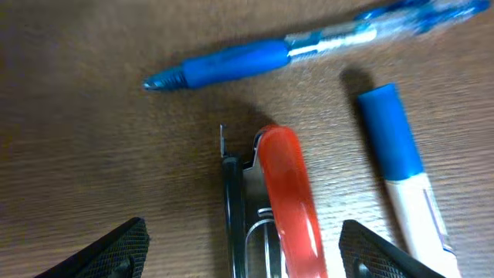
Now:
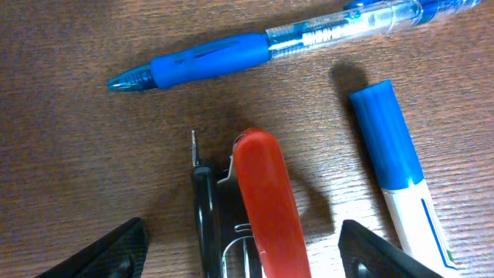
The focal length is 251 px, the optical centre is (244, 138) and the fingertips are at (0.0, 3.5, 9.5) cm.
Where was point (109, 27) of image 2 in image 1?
[144, 32]
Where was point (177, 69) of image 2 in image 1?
[206, 71]
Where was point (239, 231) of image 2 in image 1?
[262, 215]
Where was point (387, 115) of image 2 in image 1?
[391, 115]
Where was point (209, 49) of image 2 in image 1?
[234, 53]
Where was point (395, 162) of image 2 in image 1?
[398, 156]
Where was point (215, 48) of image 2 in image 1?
[240, 52]
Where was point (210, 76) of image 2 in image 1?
[234, 77]
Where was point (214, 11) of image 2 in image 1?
[238, 19]
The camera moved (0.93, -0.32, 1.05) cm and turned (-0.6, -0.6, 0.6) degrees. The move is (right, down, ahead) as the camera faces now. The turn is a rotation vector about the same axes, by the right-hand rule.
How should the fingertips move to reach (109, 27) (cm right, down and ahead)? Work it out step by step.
Match in image 1: (144, 32)
Lens distortion: small
Without the rotation = (144, 32) rotated by (0.6, 0.6, -0.6) degrees = (145, 30)
Disparity in x = 145 − 109 = 36 px
Pixels from centre = 145 − 244 = -99 px
Depth = (focal length × move right − pixels from centre × move ahead) / disparity = (251 × 0.93 − (-99) × 1.05) / 36 = (233.43 − (-103.95)) / 36 = 337.38 / 36 = 9.4 cm
Right of the camera = (x − centre x) × depth / focal length = (109 − 244) × 9.4 / 251 = -5.1 cm
Down from the camera = (y − centre y) × depth / focal length = (27 − 138) × 9.4 / 251 = -4.2 cm
Offset = (right, down, depth) − fingertips = (-5.1, -4.2, 9.4) − (0.0, 3.5, 9.5) = (-5.1, -7.7, -0.1) cm
If I closed now, would that point be between the fingertips? no
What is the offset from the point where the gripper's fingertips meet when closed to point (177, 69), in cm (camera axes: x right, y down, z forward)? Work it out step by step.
Match in image 1: (206, 71)
Lens distortion: small
Without the rotation = (206, 71) rotated by (0.6, 0.6, -0.6) degrees = (208, 69)
Disparity in x = 208 − 177 = 31 px
Pixels from centre = 208 − 244 = -36 px
Depth = (focal length × move right − pixels from centre × move ahead) / disparity = (251 × 0.93 − (-36) × 1.05) / 31 = (233.43 − (-37.8)) / 31 = 271.23 / 31 = 8.7 cm
Right of the camera = (x − centre x) × depth / focal length = (177 − 244) × 8.7 / 251 = -2.3 cm
Down from the camera = (y − centre y) × depth / focal length = (69 − 138) × 8.7 / 251 = -2.4 cm
Offset = (right, down, depth) − fingertips = (-2.3, -2.4, 8.7) − (0.0, 3.5, 9.5) = (-2.3, -5.9, -0.8) cm
If I closed now, would that point be between the fingertips? no
